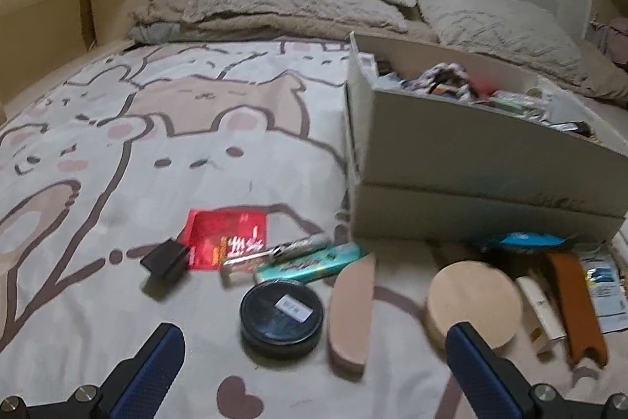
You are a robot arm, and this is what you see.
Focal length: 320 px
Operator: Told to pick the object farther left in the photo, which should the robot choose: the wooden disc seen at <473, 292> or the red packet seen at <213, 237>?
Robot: the red packet
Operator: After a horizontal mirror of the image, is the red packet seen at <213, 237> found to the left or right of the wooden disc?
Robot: right
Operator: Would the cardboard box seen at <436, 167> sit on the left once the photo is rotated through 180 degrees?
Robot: yes
